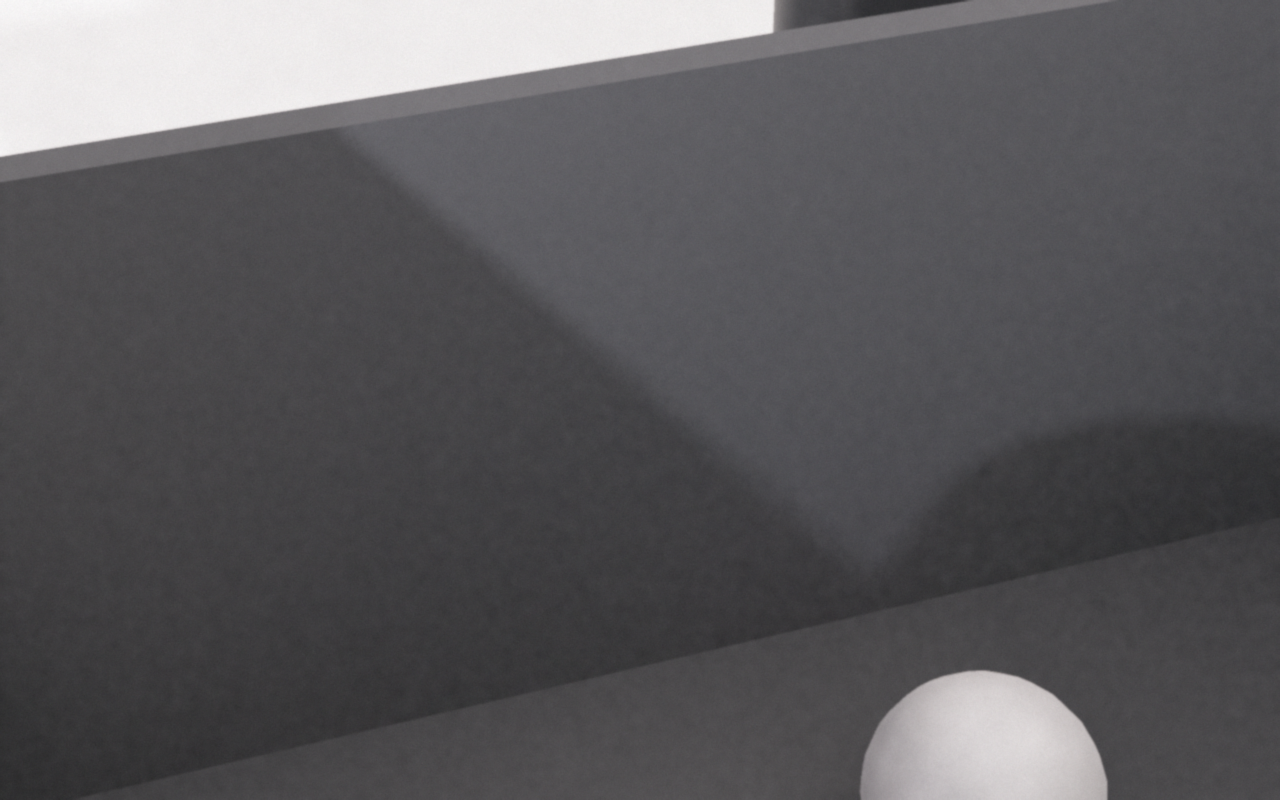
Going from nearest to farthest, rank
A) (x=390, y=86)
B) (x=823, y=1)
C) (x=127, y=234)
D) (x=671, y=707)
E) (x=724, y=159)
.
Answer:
(x=127, y=234)
(x=724, y=159)
(x=823, y=1)
(x=671, y=707)
(x=390, y=86)

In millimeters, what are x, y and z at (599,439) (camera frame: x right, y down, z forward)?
(-11, 11, 475)

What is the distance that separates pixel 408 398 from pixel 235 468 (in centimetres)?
4.9

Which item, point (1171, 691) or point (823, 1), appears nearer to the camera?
point (823, 1)

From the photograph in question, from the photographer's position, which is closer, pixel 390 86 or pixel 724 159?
pixel 724 159

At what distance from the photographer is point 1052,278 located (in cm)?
48.4

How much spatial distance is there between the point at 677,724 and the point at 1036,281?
17.4cm

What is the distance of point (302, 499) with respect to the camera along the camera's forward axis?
1.504 ft

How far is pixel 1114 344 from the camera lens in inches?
20.06

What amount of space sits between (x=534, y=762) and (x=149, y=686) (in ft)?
0.381

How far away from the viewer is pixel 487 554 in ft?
1.616

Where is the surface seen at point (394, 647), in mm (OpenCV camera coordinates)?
(-73, 74, 508)

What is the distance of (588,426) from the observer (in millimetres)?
471

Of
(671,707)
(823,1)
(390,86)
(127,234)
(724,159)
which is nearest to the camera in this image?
(127,234)

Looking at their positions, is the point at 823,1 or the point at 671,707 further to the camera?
the point at 671,707

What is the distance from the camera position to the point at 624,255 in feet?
1.427

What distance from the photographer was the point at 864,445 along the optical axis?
0.508 meters

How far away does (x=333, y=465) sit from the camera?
454 mm

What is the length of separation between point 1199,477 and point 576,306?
0.241 metres

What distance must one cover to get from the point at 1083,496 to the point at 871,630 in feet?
0.267

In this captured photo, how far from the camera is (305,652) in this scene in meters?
0.498

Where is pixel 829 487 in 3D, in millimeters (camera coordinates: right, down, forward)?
(57, 26, 515)

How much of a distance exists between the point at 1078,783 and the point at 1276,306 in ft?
0.552
